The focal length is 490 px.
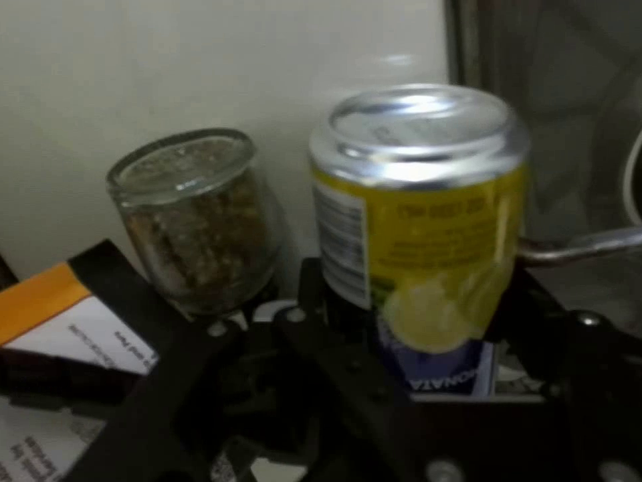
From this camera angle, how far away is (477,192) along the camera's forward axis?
0.108 meters

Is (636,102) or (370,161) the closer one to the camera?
(370,161)

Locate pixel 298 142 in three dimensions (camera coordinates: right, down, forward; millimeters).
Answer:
(-7, -32, 159)

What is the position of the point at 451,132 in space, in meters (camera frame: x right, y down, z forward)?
(0.031, -0.026, 0.116)

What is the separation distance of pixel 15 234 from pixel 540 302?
0.176m

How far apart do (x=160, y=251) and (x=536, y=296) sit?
10.9 cm

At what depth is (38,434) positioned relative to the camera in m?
0.117

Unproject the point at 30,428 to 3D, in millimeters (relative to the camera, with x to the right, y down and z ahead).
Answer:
(-69, 45, 117)

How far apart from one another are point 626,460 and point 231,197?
0.341 feet

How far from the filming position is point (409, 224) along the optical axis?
11.3cm

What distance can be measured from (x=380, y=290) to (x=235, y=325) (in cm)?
3.8

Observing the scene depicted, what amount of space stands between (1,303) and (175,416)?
8.0 cm

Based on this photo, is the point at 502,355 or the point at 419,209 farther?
the point at 502,355

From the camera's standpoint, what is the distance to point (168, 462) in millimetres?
76

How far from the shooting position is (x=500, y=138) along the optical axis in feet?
0.368

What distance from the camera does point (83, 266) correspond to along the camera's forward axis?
15.1 centimetres

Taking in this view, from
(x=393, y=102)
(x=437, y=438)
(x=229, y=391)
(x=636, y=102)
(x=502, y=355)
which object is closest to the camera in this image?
(x=437, y=438)

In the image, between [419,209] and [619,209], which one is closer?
[419,209]

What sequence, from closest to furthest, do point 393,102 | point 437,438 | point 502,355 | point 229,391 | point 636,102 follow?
point 437,438 < point 229,391 < point 393,102 < point 636,102 < point 502,355

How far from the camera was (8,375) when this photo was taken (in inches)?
4.73

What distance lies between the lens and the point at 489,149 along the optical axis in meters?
0.110

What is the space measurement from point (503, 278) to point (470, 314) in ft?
0.042

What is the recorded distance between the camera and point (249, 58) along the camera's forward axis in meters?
0.144
